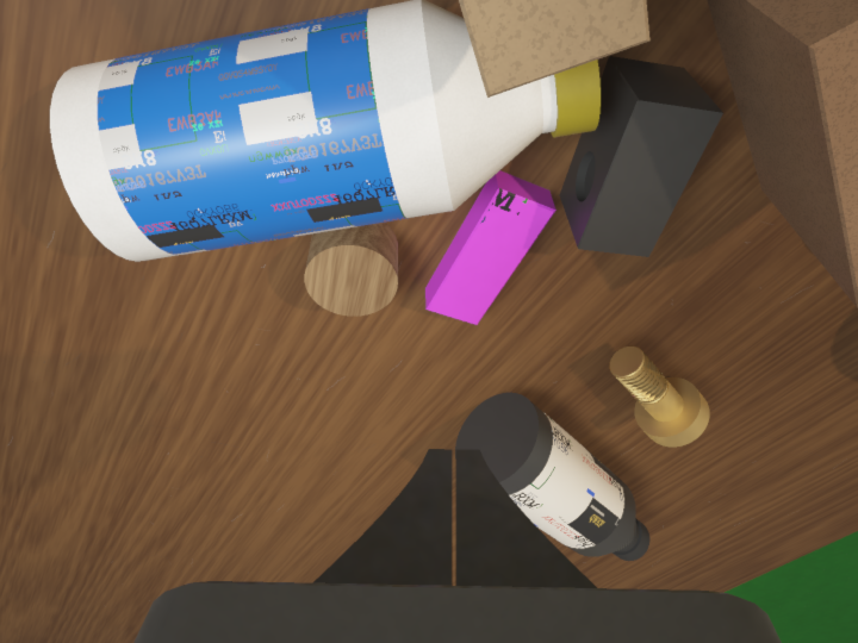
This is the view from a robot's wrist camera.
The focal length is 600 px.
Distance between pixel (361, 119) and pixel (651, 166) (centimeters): 10.6 cm
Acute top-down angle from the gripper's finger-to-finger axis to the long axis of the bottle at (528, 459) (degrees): 52 deg
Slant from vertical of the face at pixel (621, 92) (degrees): 0 deg
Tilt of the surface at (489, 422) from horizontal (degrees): 90 deg
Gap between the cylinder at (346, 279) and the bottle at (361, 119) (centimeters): 2.0 cm
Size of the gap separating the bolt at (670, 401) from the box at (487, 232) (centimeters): 7.9 cm
